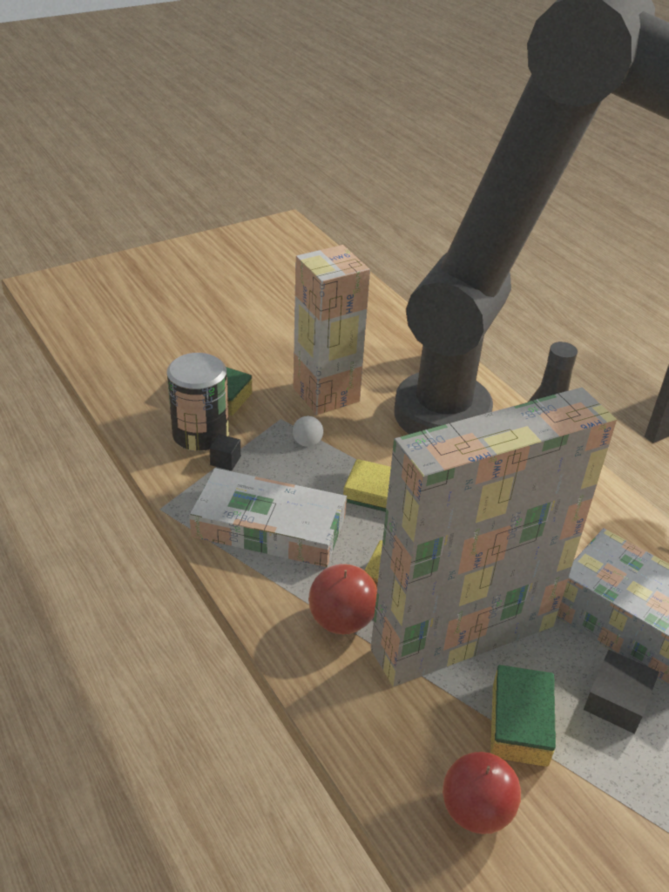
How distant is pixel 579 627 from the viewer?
102.7 cm

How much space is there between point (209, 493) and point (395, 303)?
555 mm

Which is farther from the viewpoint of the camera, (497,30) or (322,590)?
(497,30)

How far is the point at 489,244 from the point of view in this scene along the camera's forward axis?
3.540 feet

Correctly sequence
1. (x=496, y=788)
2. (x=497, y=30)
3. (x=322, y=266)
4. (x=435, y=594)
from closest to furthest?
(x=496, y=788)
(x=435, y=594)
(x=322, y=266)
(x=497, y=30)

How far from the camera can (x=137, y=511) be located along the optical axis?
2183 millimetres

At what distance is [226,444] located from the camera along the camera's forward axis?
1195mm

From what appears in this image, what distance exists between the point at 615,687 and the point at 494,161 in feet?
1.866

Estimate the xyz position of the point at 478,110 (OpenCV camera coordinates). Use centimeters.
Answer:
(63.1, -147.1, 414.7)

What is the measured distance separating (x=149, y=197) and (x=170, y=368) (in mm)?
2382

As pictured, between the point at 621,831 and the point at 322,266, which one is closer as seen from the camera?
the point at 621,831

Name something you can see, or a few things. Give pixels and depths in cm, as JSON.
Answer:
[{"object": "can", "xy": [198, 400], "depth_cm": 116.9}]

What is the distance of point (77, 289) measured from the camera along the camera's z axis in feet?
4.963

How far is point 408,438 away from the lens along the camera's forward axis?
2.659 feet

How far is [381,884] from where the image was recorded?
5.105ft

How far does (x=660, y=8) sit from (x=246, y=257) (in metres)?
4.872

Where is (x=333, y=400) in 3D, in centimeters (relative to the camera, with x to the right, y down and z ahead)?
(-0.2, -6.3, 129.4)

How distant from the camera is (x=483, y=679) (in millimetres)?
978
